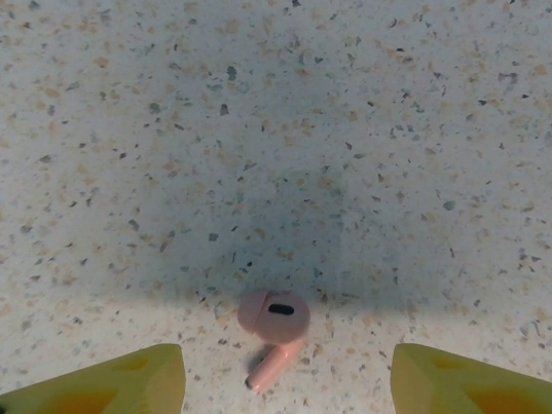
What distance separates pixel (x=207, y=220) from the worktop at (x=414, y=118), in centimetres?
7.2 centimetres
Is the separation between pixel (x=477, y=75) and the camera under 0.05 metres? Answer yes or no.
No
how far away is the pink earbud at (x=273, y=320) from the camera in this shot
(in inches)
4.4 inches
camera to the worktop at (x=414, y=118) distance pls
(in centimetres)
12.5 centimetres
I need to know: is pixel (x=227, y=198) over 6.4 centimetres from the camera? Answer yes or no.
Yes
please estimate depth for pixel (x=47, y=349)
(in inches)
5.1 inches
